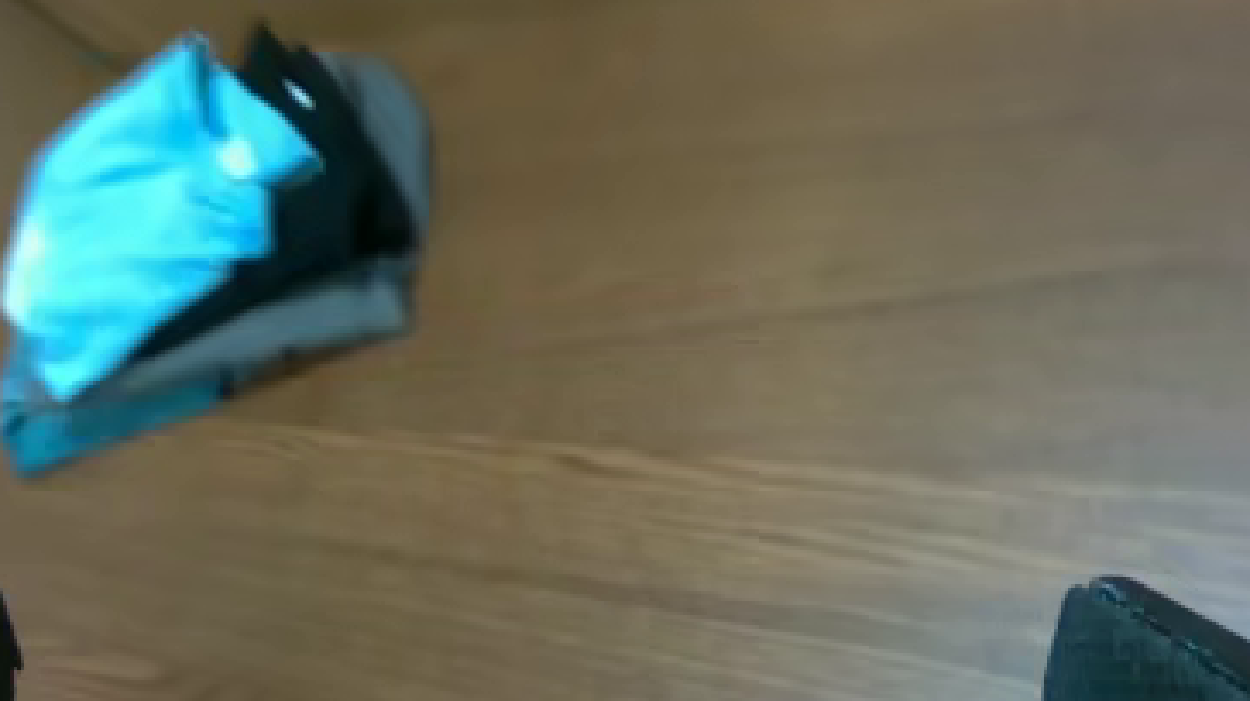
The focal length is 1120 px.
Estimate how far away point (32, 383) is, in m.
0.822
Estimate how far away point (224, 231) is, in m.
0.718
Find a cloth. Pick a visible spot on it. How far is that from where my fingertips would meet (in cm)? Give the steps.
Where the fingertips would meet: at (527, 634), depth ≈ 9.5 cm
Cloth: at (145, 201), depth ≈ 76.3 cm
Forward = object depth - fingertip depth = 76.3 - 9.5 = 66.8 cm
Right of the fingertips ≈ -26.2 cm
Down from the fingertips ≈ -5.2 cm
Total distance = sqrt(forward^2 + right^2 + down^2) = sqrt(66.8^2 + (-26.2)^2 + (-5.2)^2) = 71.9 cm
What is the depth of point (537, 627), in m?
0.578
